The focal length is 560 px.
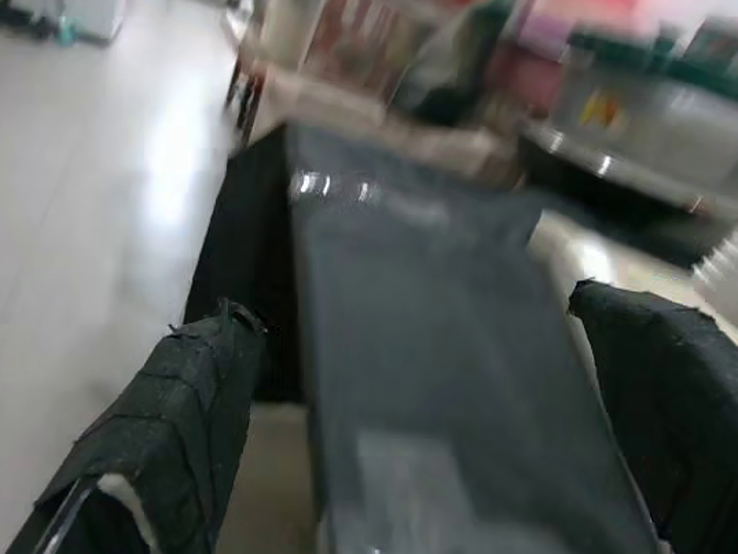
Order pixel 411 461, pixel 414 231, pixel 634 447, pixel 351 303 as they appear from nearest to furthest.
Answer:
pixel 634 447
pixel 411 461
pixel 351 303
pixel 414 231

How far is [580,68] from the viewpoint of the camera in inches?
39.50

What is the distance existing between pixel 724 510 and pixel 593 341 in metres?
0.040

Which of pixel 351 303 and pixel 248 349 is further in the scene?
pixel 351 303

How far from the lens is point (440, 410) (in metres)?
0.359

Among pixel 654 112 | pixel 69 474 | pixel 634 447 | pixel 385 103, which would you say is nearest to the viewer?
pixel 69 474

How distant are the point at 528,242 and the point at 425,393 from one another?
0.370 m

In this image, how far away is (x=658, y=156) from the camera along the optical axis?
0.864 m

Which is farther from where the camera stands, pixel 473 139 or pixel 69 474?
pixel 473 139

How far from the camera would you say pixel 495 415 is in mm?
372

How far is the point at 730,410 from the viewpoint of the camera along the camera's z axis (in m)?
0.065

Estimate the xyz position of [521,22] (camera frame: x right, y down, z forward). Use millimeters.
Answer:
(320, -533, 1146)

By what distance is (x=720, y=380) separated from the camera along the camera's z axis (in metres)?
0.068

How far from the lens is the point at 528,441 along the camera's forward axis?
362mm

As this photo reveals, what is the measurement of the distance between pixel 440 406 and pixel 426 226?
11.56 inches

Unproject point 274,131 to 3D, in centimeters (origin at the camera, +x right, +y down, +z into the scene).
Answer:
(-13.3, -20.5, 79.2)

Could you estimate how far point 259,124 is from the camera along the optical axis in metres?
1.041

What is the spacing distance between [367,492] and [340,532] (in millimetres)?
28

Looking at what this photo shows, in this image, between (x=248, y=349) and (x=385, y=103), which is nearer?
(x=248, y=349)

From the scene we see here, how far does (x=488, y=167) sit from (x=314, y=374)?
92.7cm

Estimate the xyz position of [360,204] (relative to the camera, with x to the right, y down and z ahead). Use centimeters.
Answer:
(-0.8, -7.9, 60.8)

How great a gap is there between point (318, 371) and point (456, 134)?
90.9 centimetres

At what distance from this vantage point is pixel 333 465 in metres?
0.290
